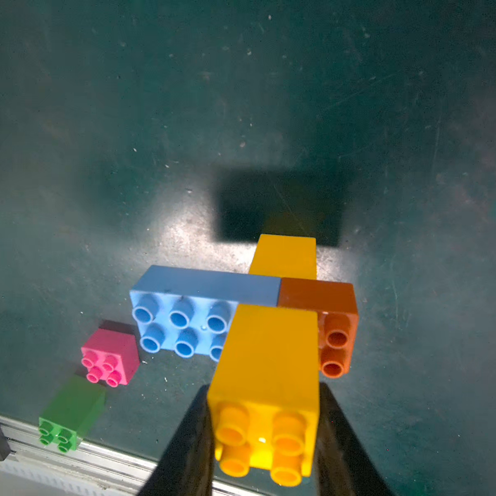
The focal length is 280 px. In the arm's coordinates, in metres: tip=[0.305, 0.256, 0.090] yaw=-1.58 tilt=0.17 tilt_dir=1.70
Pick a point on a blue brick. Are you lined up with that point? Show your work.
Blue brick: at (184, 310)
Where the gripper would land: (255, 403)
Offset right in the image ≈ -0.031 m
Offset up in the image ≈ 0.019 m
Image right, in the arm's axes = (cos(yaw), sin(yaw)) = (cos(-1.58), sin(-1.58)) = (-0.009, -1.000)
Image up, in the arm's axes = (-sin(yaw), cos(yaw)) = (1.000, -0.009)
Move = offset right × image right + offset up × image up = -0.031 × (-0.009, -1.000) + 0.019 × (1.000, -0.009) = (0.019, 0.031) m
Target = tip + move = (0.305, 0.256) + (0.019, 0.031) = (0.324, 0.287) m
Distance to move = √(0.019² + 0.031²) = 0.036 m
Lined up (within 0.02 m)? 0.036 ≥ 0.02, so no
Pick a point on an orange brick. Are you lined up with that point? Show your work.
Orange brick: at (326, 301)
Where the gripper would land: (255, 403)
Offset right in the image ≈ 0.022 m
Offset up in the image ≈ 0.023 m
Image right, in the arm's axes = (cos(yaw), sin(yaw)) = (cos(-1.58), sin(-1.58)) = (-0.009, -1.000)
Image up, in the arm's axes = (-sin(yaw), cos(yaw)) = (1.000, -0.009)
Move = offset right × image right + offset up × image up = 0.022 × (-0.009, -1.000) + 0.023 × (1.000, -0.009) = (0.023, -0.022) m
Target = tip + move = (0.305, 0.256) + (0.023, -0.022) = (0.328, 0.234) m
Distance to move = √(0.023² + (-0.022)²) = 0.032 m
Lined up (within 0.02 m)? 0.032 ≥ 0.02, so no
